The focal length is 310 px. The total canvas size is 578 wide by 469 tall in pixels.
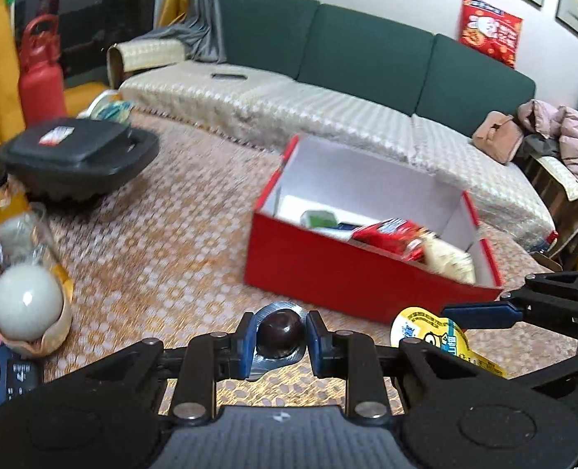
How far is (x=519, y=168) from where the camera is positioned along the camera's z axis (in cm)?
121.1

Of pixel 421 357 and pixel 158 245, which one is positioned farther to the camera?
pixel 158 245

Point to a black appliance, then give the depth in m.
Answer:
(77, 152), 0.329 m

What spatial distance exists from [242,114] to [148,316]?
36.90 inches

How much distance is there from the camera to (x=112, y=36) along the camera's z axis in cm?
139.3

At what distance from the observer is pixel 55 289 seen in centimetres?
22.7

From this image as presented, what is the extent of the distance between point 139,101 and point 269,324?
4.450 ft

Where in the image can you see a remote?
[21, 377]

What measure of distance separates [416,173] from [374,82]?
3.906 ft

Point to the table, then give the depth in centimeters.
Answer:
(160, 251), 36.7 centimeters

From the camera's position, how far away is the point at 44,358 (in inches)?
8.83

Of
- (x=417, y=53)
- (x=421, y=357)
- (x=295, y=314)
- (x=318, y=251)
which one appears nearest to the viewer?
(x=421, y=357)

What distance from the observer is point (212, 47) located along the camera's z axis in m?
1.442

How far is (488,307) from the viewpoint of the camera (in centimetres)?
15.6

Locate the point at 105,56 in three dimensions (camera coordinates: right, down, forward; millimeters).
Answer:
(-1105, -1100, 1411)

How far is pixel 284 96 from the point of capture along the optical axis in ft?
3.785

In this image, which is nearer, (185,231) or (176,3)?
(185,231)

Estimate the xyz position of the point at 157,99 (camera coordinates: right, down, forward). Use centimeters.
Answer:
(-54.9, -57.4, 113.4)

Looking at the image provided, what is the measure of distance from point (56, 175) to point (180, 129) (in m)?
0.376

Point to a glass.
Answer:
(27, 231)

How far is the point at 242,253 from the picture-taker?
391 mm

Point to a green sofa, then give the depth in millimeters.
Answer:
(367,65), 1358 millimeters
